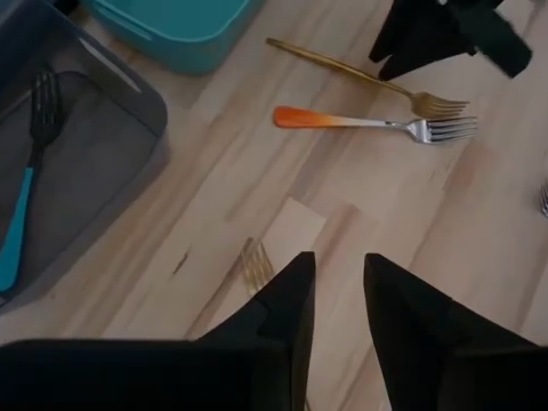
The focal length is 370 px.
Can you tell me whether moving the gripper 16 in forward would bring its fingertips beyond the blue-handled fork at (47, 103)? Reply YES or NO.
YES
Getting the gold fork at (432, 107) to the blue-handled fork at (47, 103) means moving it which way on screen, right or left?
Left
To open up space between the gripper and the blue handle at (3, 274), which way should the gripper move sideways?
Right
